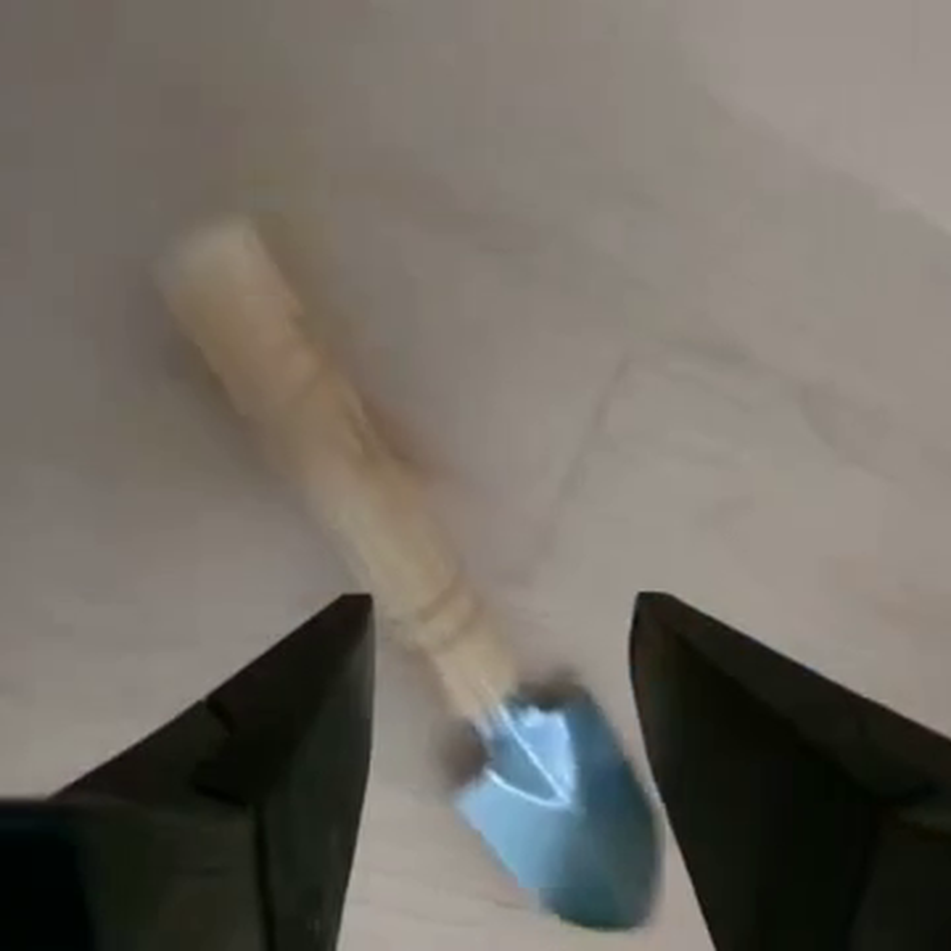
Hey, how wide's the wooden tool handle located at (233, 302)?
a) 3.5 cm
b) 1.6 cm
c) 7.6 cm
=> b
How long is the wooden tool handle located at (233, 302) please?
a) 9.8 cm
b) 21.5 cm
=> a
In three-dimensional space, how far apart are the wooden-handled trowel located at (556, 809) and the wooden tool handle located at (233, 302)?
a) 22.6 cm
b) 11.8 cm
=> b
How far into the scene is the wooden tool handle located at (233, 302), counting from the camera?
a) 104.8 cm
b) 53.1 cm
c) 26.9 cm
d) 13.7 cm
=> d
